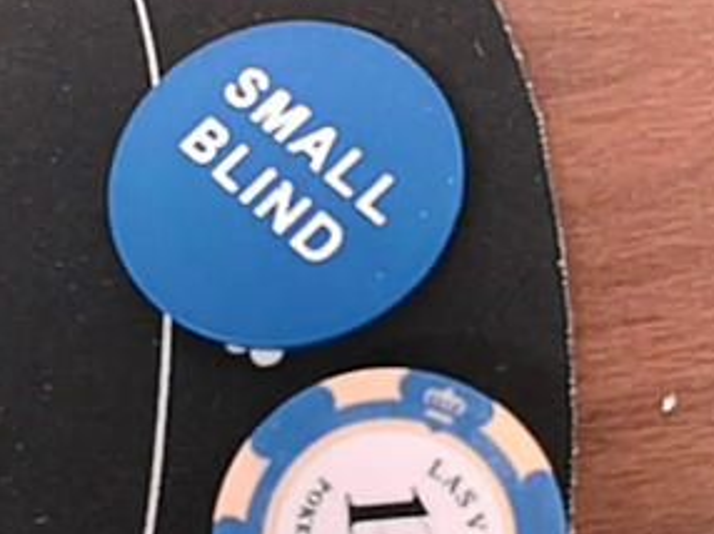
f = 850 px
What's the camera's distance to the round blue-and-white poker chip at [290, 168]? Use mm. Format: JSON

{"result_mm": 110}

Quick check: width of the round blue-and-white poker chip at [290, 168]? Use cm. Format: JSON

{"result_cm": 4.8}

